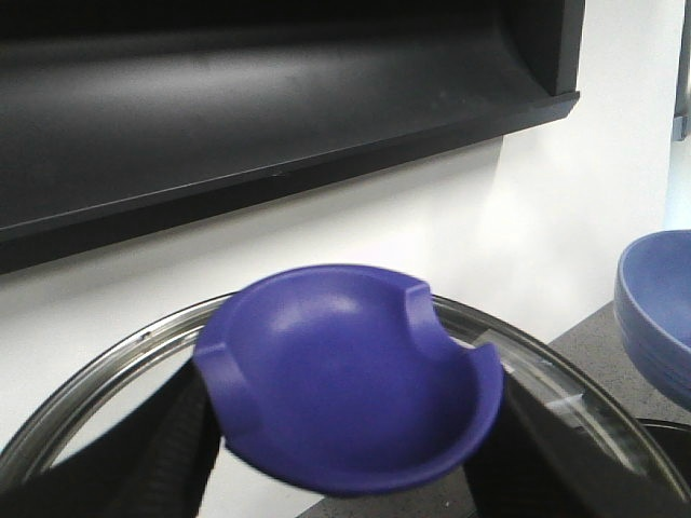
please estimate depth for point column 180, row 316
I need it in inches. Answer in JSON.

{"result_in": 7.1}

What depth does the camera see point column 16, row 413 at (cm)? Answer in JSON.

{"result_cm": 30.8}

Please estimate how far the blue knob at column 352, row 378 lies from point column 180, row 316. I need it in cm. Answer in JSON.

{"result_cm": 8.6}

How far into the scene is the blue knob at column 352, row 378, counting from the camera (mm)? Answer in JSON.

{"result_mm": 114}

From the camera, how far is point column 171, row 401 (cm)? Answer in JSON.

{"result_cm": 9.7}

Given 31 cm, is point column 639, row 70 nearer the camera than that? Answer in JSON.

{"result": false}

